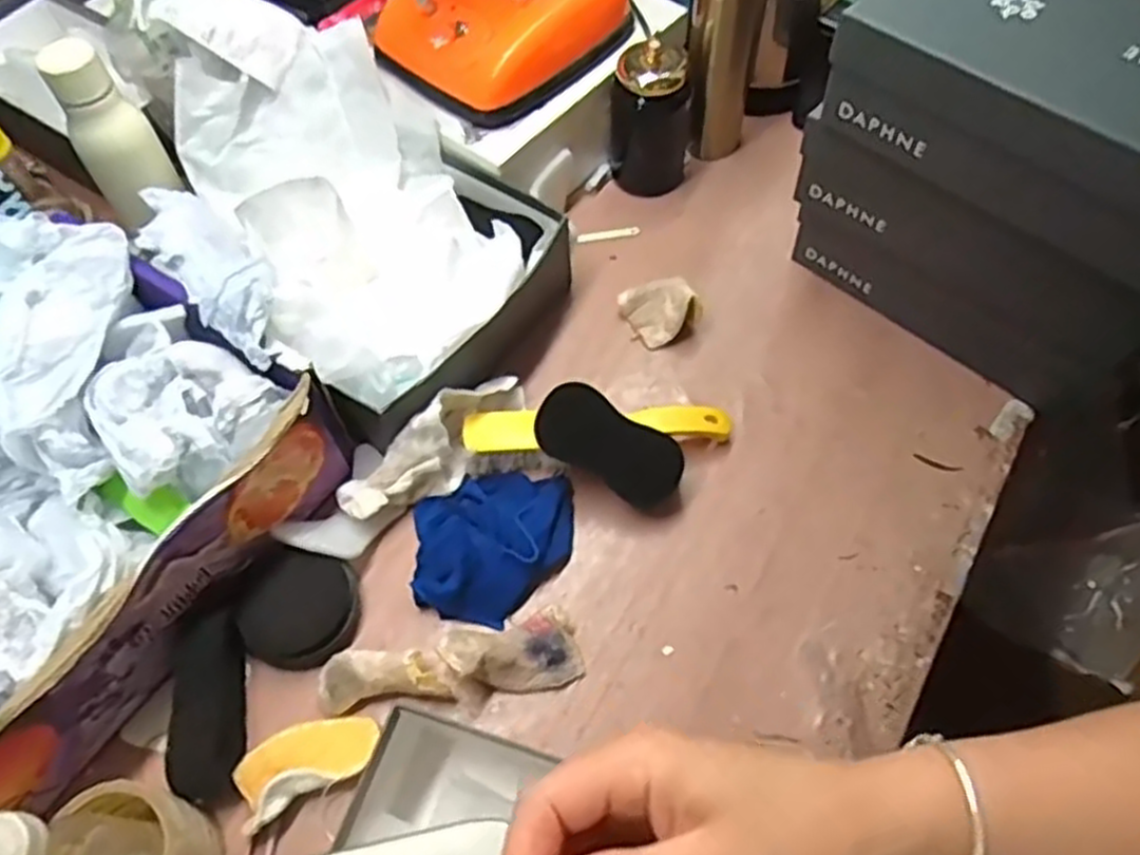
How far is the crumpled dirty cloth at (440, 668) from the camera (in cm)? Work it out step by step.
Edges: (320, 694), (578, 646)
Actual size: about 19.6 cm
Apparent size = sqrt((578 - 320)^2 + (694 - 646)^2) = 262 px
Focal length: about 840 px
Depth = focal length * actual size / apparent size = 840 * 19.6 / 262 = 62.8 cm
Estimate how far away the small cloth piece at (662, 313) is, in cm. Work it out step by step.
Edges: (632, 330), (690, 285)
Actual size: about 6.9 cm
Apparent size = sqrt((690 - 632)^2 + (330 - 285)^2) = 73 px
Depth = focal length * actual size / apparent size = 840 * 6.9 / 73 = 79.4 cm
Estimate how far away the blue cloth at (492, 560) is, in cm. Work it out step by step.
Edges: (416, 553), (572, 552)
Actual size: about 12.6 cm
Apparent size = sqrt((572 - 416)^2 + (553 - 552)^2) = 156 px
Depth = focal length * actual size / apparent size = 840 * 12.6 / 156 = 67.8 cm
